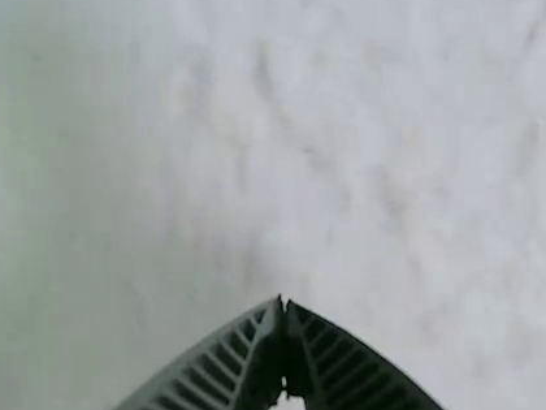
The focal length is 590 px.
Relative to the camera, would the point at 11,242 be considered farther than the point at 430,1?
Yes

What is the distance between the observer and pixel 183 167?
0.177 metres

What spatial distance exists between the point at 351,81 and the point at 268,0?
1.41 inches

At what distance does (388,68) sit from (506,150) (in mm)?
40

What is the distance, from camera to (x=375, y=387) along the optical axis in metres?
0.099

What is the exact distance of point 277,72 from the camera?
172mm

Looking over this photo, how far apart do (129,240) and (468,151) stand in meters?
0.101

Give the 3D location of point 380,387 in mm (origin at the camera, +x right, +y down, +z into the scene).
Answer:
(18, 31, 99)

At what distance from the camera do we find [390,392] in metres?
0.097

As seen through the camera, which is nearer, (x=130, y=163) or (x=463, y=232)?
(x=463, y=232)

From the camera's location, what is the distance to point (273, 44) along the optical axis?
173mm

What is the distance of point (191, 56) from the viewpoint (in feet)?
0.590

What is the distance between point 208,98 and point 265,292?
6.0 centimetres

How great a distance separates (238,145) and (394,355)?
7.4cm

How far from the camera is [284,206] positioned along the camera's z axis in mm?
167

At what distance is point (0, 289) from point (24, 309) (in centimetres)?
1.0

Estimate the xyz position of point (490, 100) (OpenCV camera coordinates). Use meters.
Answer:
(0.059, -0.028, 0.155)

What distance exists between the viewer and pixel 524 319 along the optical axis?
0.485 feet

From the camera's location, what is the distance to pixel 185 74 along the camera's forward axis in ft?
0.590

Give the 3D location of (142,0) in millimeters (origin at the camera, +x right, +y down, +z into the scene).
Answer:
(-40, -63, 186)
